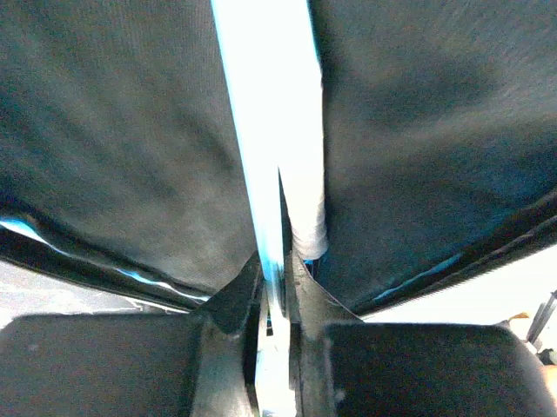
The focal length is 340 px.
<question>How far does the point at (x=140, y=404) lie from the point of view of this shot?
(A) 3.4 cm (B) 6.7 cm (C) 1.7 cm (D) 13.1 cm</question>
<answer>(A)</answer>
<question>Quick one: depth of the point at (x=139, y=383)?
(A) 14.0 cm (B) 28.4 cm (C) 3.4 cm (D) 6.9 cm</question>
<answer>(C)</answer>
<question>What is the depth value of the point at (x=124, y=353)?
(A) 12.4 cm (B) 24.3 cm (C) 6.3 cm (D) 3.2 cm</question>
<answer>(D)</answer>
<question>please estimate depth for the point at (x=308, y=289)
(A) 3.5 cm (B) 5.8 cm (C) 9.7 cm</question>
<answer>(C)</answer>
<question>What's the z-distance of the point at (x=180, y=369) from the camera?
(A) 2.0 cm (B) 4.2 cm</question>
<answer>(B)</answer>
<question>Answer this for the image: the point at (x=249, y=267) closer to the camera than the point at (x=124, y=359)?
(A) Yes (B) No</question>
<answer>(B)</answer>
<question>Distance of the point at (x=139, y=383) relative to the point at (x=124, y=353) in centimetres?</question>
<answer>0.4 cm</answer>
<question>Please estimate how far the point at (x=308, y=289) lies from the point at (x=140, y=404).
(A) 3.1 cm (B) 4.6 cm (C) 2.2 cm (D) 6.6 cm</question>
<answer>(D)</answer>
